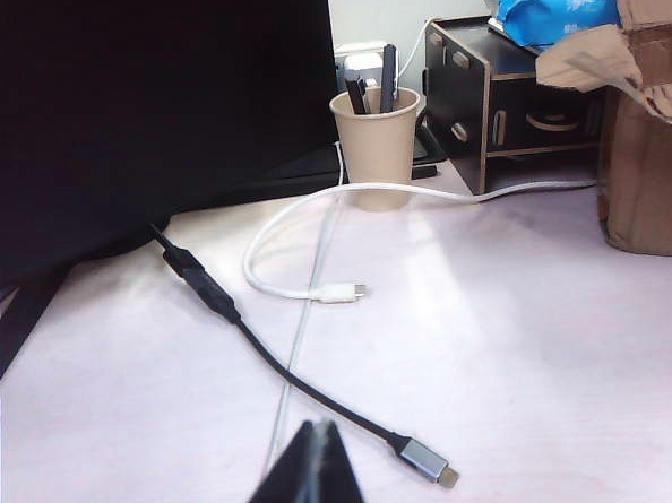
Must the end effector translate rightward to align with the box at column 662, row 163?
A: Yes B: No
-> A
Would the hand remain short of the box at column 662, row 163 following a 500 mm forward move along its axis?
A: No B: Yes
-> A
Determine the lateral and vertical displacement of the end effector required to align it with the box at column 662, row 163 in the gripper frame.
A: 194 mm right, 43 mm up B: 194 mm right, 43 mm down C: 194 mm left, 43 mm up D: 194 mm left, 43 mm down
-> B
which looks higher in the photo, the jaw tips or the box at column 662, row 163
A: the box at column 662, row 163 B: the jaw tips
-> A
